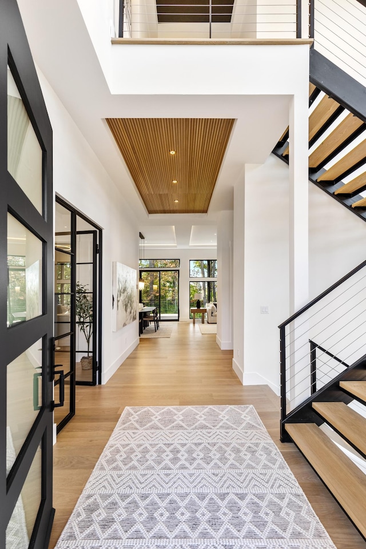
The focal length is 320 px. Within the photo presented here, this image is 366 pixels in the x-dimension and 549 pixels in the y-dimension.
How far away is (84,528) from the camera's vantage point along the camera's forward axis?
1.74 m

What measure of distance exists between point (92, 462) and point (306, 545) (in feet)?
4.98

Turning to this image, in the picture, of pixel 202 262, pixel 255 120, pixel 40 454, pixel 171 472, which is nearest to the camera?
pixel 40 454

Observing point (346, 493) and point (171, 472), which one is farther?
point (171, 472)

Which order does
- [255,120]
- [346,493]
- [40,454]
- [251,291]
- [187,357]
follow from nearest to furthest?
1. [40,454]
2. [346,493]
3. [255,120]
4. [251,291]
5. [187,357]

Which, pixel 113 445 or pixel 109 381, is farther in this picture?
pixel 109 381

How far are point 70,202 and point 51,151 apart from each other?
1.39 metres

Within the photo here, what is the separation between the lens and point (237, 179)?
4.81m

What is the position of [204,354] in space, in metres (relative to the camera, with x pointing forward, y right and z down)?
(6.16, 0.42, 1.56)

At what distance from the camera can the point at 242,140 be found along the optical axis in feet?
11.6

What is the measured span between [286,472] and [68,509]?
4.75 feet

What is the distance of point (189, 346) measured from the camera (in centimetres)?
716

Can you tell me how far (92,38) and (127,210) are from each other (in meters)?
3.98

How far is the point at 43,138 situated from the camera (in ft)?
4.87

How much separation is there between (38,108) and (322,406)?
2.76 meters

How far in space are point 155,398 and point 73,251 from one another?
1.94 m

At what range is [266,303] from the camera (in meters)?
4.25

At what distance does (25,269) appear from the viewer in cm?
124

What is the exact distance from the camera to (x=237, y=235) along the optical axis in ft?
15.8

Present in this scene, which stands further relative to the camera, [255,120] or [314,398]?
[255,120]

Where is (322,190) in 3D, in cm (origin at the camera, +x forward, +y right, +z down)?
(421, 186, -112)

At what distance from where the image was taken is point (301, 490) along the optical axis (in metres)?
2.03

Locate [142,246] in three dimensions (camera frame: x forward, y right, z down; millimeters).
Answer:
(12117, -1541, -1060)
